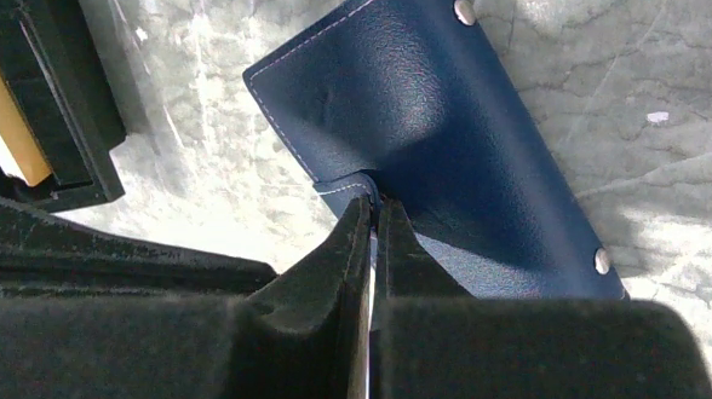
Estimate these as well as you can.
L/R offset to the card holder located at <385, 94> from the tips?
=> 0.2cm right
Given the gripper's current pointing direction, how far ahead of the fingertips is the card holder located at <385, 94>?
A: 2.5cm B: 1.3cm
=> B
